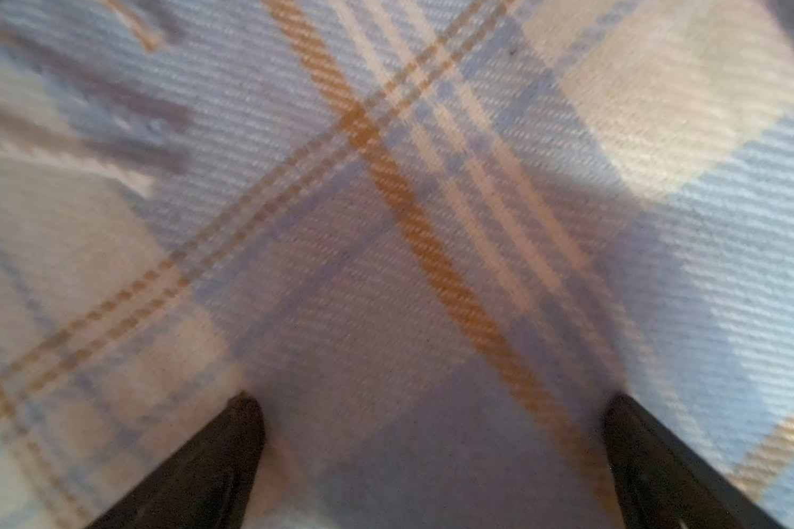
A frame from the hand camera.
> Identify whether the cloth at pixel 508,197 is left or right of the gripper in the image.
Right
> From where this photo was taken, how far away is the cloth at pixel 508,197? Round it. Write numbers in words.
Nine centimetres
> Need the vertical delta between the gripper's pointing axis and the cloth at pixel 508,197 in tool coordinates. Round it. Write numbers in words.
Five centimetres up
